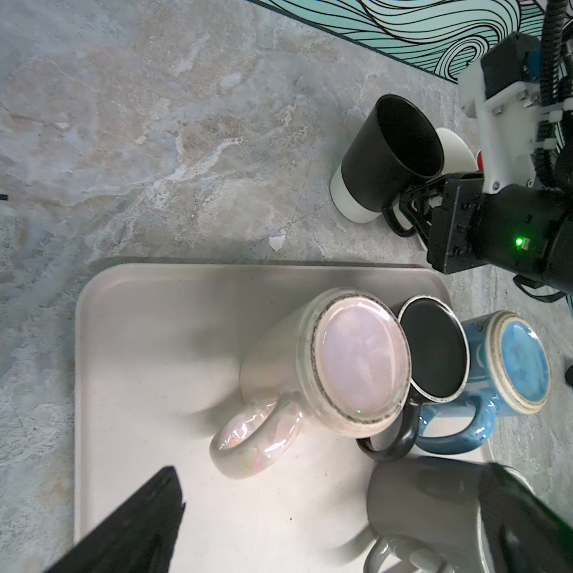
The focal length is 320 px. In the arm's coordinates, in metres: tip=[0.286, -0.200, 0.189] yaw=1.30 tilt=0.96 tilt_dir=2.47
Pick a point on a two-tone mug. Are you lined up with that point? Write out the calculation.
Two-tone mug: at (382, 153)
Spot straight below the gripper: (241, 454)
Error right in the picture ~ 0.107 m
Error up in the picture ~ 0.240 m
Picture right, in the arm's axes = (cos(yaw), sin(yaw)) = (cos(1.30), sin(1.30)) = (0.267, 0.964)
Picture up, in the arm's axes = (-sin(yaw), cos(yaw)) = (-0.964, 0.267)
Move = error right * picture right + error up * picture up = 0.107 * (0.267, 0.964) + 0.240 * (-0.964, 0.267) = (-0.203, 0.167) m
Target = tip + move = (0.286, -0.200) + (-0.203, 0.167) = (0.083, -0.033) m
Length of the move = sqrt((-0.203)**2 + 0.167**2) = 0.263 m
Lined up (within 0.02 m)? 0.263 >= 0.02, so no
